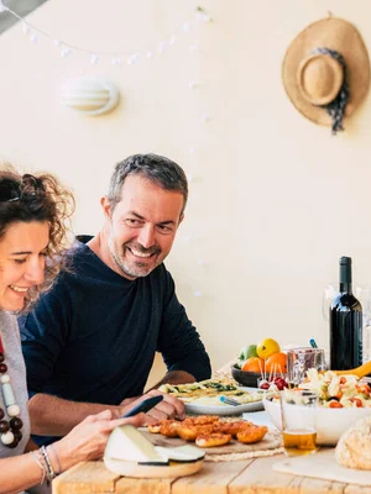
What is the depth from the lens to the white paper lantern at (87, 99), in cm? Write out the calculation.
Edges: (62, 91), (119, 101)
Physical size parallel to the image plane ≈ 27.6 cm
Size in pixels = √((119 − 62)² + (101 − 91)²) = 58 px
Focal length ≈ 930 px
Distance from the camera = focal length × physical size / size in pixels = 930 × 27.6 / 58 = 442.6 cm
